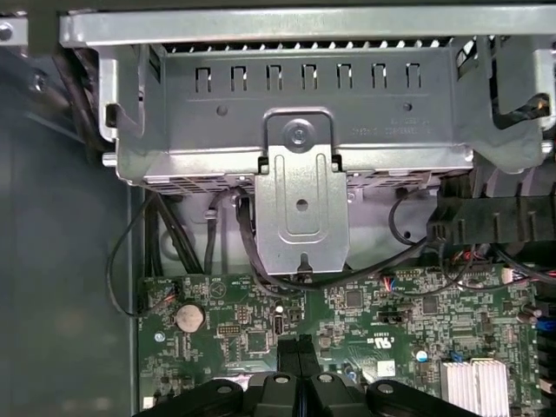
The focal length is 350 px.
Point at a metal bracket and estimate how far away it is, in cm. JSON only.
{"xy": [301, 187], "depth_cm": 18.1}
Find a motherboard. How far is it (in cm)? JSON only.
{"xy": [221, 329], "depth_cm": 25.7}
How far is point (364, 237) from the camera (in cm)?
27.5
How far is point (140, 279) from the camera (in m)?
0.258
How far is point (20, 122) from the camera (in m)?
0.131
